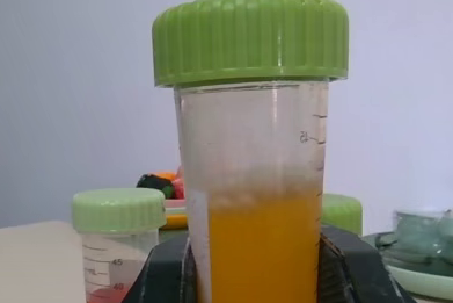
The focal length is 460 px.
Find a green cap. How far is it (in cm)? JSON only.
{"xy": [247, 36], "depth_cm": 6.5}
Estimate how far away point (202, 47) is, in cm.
6.7
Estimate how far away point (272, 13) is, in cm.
6.5
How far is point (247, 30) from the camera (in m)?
0.065
